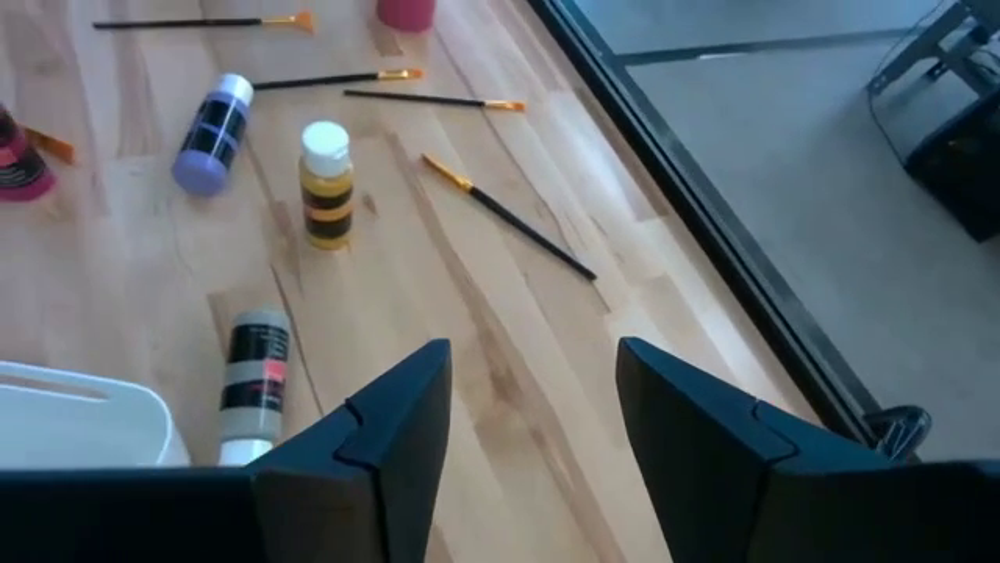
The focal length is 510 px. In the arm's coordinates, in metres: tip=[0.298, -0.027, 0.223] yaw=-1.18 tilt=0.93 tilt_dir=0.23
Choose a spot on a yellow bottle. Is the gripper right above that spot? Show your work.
Yellow bottle: at (324, 166)
Where the gripper would land: (436, 508)
Gap right in the image ≈ -0.087 m
Gap up in the image ≈ 0.174 m
Image right, in the arm's axes = (cos(yaw), sin(yaw)) = (cos(-1.18), sin(-1.18)) = (0.381, -0.925)
Image up, in the arm's axes = (-sin(yaw), cos(yaw)) = (0.925, 0.381)
Move = gap right * image right + gap up * image up = -0.087 * (0.381, -0.925) + 0.174 * (0.925, 0.381) = (0.128, 0.147) m
Target = tip + move = (0.298, -0.027) + (0.128, 0.147) = (0.426, 0.120) m
Distance to move = sqrt(0.128^2 + 0.147^2) = 0.195 m
Lined up (within 0.02 m)? 0.195 >= 0.02, so no
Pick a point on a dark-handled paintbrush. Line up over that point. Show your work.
Dark-handled paintbrush: at (460, 180)
Where the gripper would land: (436, 508)
Gap right in the image ≈ 0.003 m
Gap up in the image ≈ 0.255 m
Image right, in the arm's axes = (cos(yaw), sin(yaw)) = (cos(-1.18), sin(-1.18)) = (0.381, -0.925)
Image up, in the arm's axes = (-sin(yaw), cos(yaw)) = (0.925, 0.381)
Move = gap right * image right + gap up * image up = 0.003 * (0.381, -0.925) + 0.255 * (0.925, 0.381) = (0.237, 0.094) m
Target = tip + move = (0.298, -0.027) + (0.237, 0.094) = (0.535, 0.067) m
Distance to move = sqrt(0.237^2 + 0.094^2) = 0.255 m
Lined up to begin with (within 0.02 m)? 0.255 >= 0.02, so no
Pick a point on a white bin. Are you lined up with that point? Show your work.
White bin: at (82, 421)
Where the gripper would land: (436, 508)
Gap right in the image ≈ -0.191 m
Gap up in the image ≈ 0.032 m
Image right, in the arm's axes = (cos(yaw), sin(yaw)) = (cos(-1.18), sin(-1.18)) = (0.381, -0.925)
Image up, in the arm's axes = (-sin(yaw), cos(yaw)) = (0.925, 0.381)
Move = gap right * image right + gap up * image up = -0.191 * (0.381, -0.925) + 0.032 * (0.925, 0.381) = (-0.043, 0.189) m
Target = tip + move = (0.298, -0.027) + (-0.043, 0.189) = (0.255, 0.162) m
Distance to move = sqrt((-0.043)^2 + 0.189^2) = 0.194 m
Lined up (within 0.02 m)? 0.194 >= 0.02, so no
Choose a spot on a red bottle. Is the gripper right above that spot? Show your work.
Red bottle: at (28, 171)
Where the gripper would land: (436, 508)
Gap right in the image ≈ -0.276 m
Gap up in the image ≈ 0.185 m
Image right, in the arm's axes = (cos(yaw), sin(yaw)) = (cos(-1.18), sin(-1.18)) = (0.381, -0.925)
Image up, in the arm's axes = (-sin(yaw), cos(yaw)) = (0.925, 0.381)
Move = gap right * image right + gap up * image up = -0.276 * (0.381, -0.925) + 0.185 * (0.925, 0.381) = (0.066, 0.326) m
Target = tip + move = (0.298, -0.027) + (0.066, 0.326) = (0.364, 0.299) m
Distance to move = sqrt(0.066^2 + 0.326^2) = 0.333 m
Lined up (within 0.02 m)? 0.333 >= 0.02, so no
